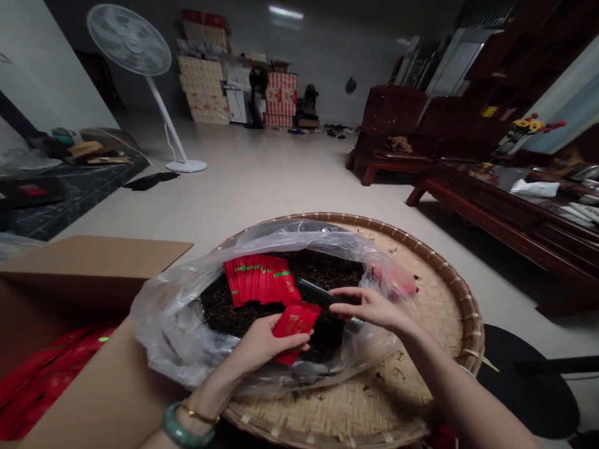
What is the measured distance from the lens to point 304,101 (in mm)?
4455

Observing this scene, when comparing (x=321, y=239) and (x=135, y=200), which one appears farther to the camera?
(x=135, y=200)

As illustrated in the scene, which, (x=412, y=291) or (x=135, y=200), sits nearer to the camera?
(x=412, y=291)

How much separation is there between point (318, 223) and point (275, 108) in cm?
480.9

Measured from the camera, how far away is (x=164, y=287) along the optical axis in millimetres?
397

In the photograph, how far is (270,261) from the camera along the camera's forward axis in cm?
44.7

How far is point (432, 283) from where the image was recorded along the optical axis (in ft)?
1.723

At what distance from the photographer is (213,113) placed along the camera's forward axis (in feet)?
12.340

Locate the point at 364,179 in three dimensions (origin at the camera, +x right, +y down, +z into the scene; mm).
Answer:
(696, -630, 1991)

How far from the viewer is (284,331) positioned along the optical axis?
0.309 m

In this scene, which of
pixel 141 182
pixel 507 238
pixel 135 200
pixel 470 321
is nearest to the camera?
pixel 470 321

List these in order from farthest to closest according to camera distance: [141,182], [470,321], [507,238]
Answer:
[141,182] > [507,238] > [470,321]

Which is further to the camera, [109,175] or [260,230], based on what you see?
[109,175]

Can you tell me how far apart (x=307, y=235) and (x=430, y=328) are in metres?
0.415

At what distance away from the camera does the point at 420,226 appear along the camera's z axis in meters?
1.621

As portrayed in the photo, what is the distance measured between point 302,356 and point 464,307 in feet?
1.327

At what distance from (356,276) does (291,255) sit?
172 millimetres

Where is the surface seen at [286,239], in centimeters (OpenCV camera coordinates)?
(-2.5, 4.3, 41.7)

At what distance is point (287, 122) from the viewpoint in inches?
166.15

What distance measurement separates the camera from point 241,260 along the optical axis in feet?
1.436

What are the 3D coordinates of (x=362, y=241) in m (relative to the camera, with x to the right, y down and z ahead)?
(0.143, 0.051, 0.428)

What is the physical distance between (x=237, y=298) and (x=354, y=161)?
230.2 cm

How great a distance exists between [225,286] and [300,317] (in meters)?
0.185
